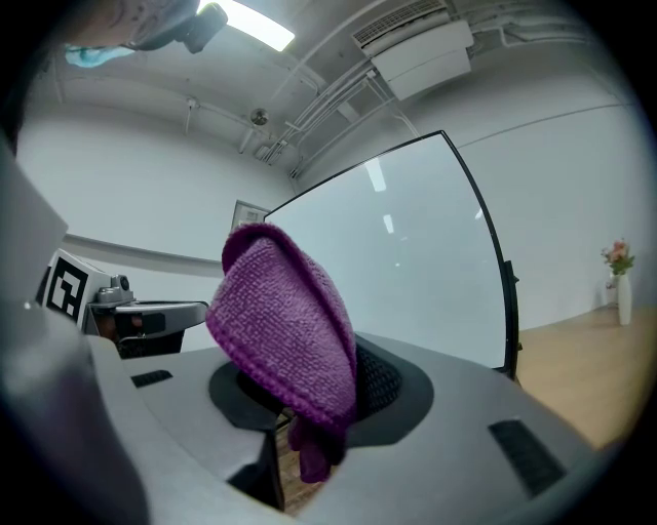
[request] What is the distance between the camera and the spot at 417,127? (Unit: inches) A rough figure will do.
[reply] 43in.
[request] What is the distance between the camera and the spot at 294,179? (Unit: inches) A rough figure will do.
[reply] 93in.
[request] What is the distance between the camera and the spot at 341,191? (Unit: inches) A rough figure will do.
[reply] 28in.
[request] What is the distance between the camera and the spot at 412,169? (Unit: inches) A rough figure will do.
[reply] 21in.
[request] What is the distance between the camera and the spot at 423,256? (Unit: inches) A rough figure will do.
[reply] 18in.
